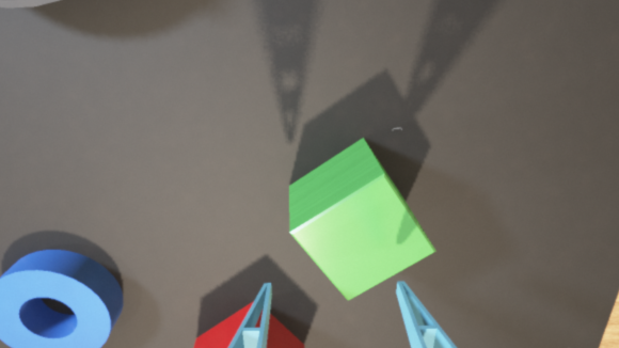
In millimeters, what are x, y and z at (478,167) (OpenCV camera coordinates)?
(98, -4, 215)

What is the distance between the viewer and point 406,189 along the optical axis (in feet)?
0.717

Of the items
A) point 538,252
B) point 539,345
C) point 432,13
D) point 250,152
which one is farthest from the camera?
point 539,345

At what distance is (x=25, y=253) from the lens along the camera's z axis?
22.1cm

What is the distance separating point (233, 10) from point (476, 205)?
176 millimetres

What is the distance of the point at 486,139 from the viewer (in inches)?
8.20

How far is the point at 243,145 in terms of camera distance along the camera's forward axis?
0.202 metres

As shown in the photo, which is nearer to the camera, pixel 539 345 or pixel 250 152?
pixel 250 152

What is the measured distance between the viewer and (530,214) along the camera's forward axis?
0.756ft

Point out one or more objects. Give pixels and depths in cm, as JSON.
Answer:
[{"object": "block", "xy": [355, 221], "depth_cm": 16.7}]

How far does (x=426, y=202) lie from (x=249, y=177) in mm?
106

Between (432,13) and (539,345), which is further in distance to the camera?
(539,345)

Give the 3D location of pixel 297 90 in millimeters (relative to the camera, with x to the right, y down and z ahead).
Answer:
(-6, -43, 191)

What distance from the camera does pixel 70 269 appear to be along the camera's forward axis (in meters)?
0.212

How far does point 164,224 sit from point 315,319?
0.391ft

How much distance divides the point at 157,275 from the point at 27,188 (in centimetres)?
8.7

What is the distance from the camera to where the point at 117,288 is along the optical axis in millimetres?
233

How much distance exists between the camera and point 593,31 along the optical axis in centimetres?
18.7
